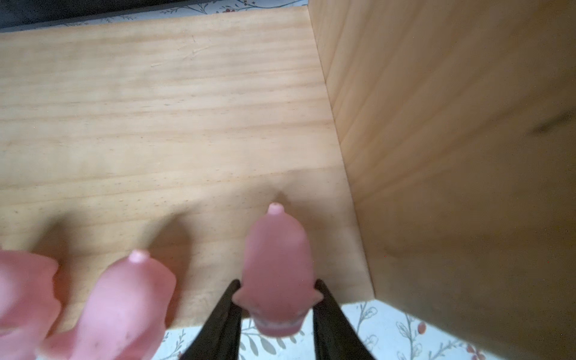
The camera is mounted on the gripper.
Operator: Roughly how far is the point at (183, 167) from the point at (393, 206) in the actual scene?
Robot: Approximately 4.4 inches.
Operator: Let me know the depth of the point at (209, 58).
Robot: 5.8 inches, roughly.
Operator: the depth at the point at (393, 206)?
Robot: 3.0 inches or so.
